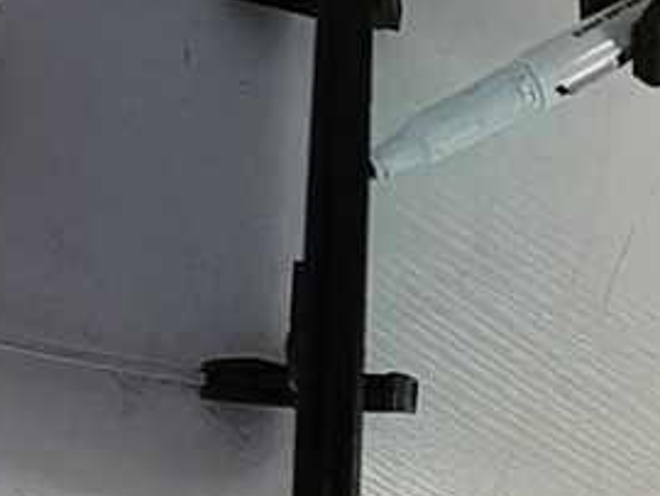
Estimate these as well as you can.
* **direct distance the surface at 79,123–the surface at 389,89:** 5.0 in
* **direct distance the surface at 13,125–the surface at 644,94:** 11.6 in
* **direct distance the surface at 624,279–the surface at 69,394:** 9.4 in
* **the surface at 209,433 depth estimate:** 10.8 in
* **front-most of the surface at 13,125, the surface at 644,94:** The surface at 13,125
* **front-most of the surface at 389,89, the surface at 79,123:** The surface at 79,123
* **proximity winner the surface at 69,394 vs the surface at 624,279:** The surface at 69,394
